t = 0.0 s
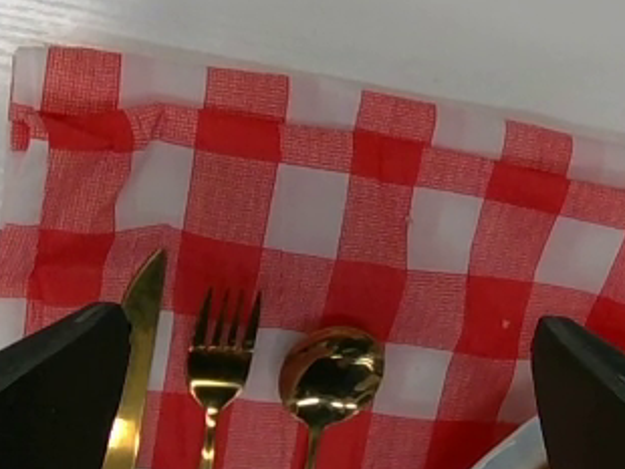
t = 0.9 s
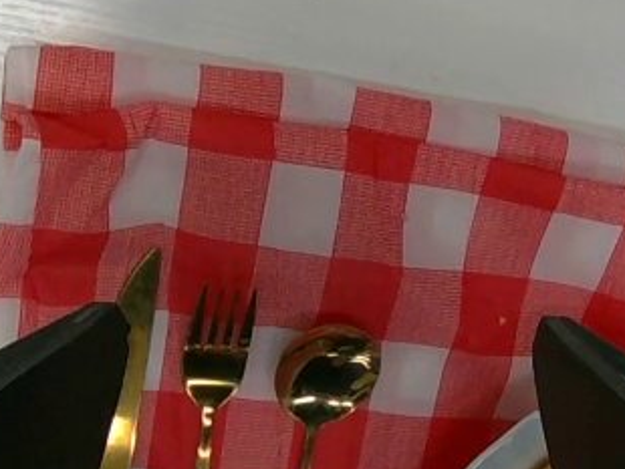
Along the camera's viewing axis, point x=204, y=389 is 294 mm out.
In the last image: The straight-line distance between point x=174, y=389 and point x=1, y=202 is 94 mm.
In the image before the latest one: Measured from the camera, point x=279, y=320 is 294 mm away.
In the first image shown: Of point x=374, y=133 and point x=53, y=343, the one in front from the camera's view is point x=53, y=343.
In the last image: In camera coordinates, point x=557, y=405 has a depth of 132 mm.
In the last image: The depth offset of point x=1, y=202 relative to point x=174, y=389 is -47 mm.
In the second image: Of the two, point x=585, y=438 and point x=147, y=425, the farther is point x=147, y=425.
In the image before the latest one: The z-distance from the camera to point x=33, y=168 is 243 mm.
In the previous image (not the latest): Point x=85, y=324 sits 130 mm from the camera.
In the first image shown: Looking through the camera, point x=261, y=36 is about 277 mm away.
